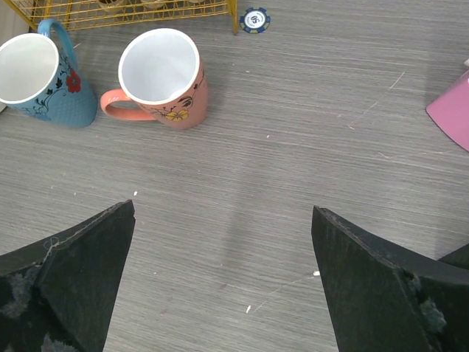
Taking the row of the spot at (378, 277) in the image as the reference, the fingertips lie above it.
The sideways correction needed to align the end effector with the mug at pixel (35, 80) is 21.9 cm left.
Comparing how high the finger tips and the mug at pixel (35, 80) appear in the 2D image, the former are lower.
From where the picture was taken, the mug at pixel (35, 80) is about 36.4 cm away.
